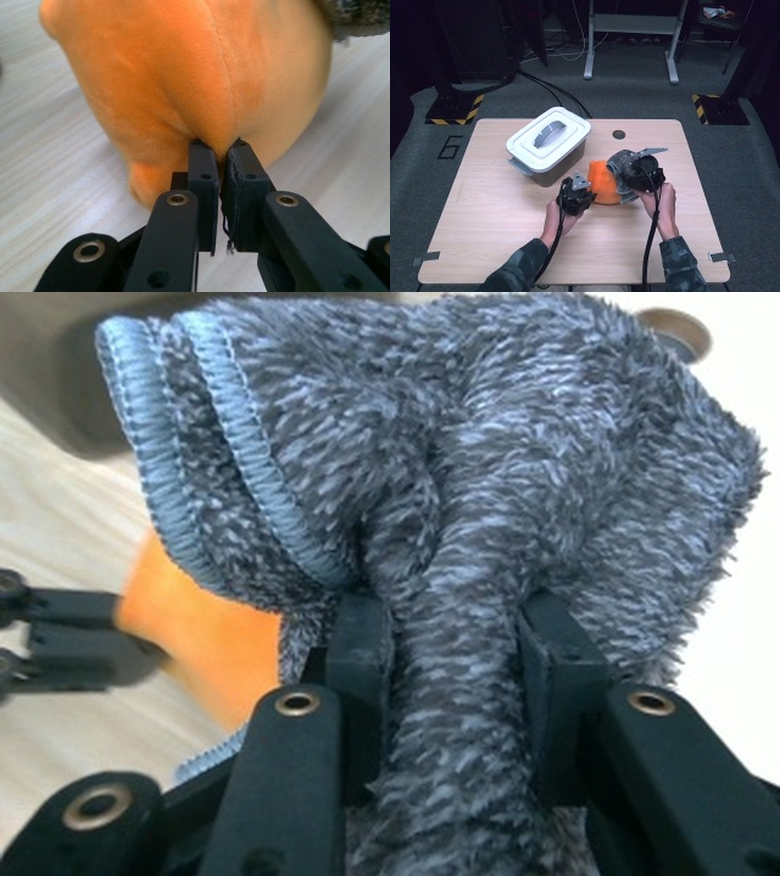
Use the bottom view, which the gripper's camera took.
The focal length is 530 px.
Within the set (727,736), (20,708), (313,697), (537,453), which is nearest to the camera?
(313,697)

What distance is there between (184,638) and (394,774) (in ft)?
0.311

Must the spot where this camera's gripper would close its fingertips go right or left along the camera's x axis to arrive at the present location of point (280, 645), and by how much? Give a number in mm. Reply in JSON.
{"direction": "left", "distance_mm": 31}

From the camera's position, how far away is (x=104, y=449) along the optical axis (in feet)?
0.930

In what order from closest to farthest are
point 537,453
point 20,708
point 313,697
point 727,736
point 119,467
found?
point 313,697, point 537,453, point 727,736, point 20,708, point 119,467

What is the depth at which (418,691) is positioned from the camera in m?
0.081

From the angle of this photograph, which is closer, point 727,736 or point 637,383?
point 637,383

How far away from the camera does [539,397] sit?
96 millimetres

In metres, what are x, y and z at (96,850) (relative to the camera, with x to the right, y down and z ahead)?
(-0.028, 0.025, 0.050)

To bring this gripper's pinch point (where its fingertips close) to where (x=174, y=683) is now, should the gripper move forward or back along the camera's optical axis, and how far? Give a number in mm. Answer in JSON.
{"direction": "forward", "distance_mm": 117}

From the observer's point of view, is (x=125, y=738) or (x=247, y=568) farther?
(x=125, y=738)

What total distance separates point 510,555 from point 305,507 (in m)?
0.034

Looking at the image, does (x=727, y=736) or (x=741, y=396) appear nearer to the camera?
(x=727, y=736)

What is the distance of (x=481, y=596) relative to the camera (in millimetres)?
85

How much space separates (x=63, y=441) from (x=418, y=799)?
0.282 m

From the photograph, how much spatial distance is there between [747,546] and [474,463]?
214 millimetres

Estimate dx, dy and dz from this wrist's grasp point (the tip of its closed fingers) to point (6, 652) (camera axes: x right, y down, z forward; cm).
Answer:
(-11.2, 1.2, 2.9)

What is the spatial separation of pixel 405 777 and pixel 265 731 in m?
0.023

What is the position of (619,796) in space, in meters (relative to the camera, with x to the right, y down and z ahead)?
(0.029, 0.027, 0.065)

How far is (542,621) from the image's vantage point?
0.083 meters

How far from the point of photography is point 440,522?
9.2 centimetres

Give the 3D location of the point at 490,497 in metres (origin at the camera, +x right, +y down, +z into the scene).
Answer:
(0.017, -0.015, 0.090)

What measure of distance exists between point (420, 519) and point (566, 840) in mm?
55

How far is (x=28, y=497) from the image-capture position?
10.92 inches

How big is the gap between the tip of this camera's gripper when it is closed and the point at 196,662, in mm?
79

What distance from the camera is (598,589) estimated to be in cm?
10.1

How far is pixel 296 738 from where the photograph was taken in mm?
63
